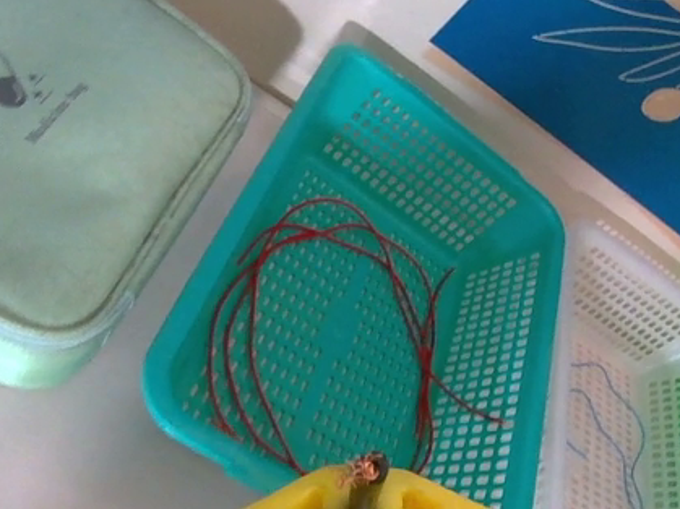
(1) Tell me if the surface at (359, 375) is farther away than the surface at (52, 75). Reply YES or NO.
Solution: YES
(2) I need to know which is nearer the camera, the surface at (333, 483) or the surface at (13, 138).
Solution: the surface at (333, 483)
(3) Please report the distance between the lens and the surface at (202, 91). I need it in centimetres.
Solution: about 42.8 cm
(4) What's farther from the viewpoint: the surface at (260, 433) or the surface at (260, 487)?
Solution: the surface at (260, 433)
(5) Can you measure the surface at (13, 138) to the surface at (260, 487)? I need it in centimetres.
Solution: about 22.8 cm
